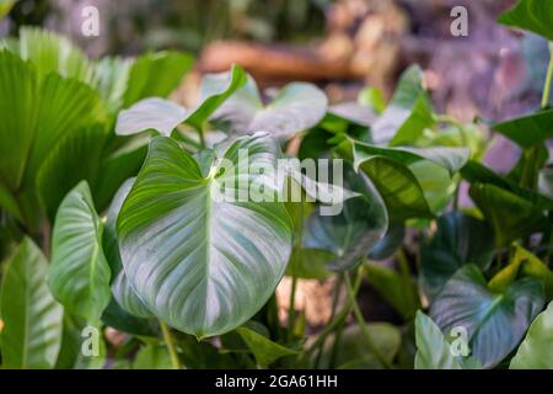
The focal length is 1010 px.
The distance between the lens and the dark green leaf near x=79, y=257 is 137.1 cm.
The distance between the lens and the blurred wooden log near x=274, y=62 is 456.8 cm.
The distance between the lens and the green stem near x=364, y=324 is 158.9 cm.
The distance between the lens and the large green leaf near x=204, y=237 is 117.4 cm.
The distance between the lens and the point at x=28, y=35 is 174.4 cm.
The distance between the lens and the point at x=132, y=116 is 142.6 cm.
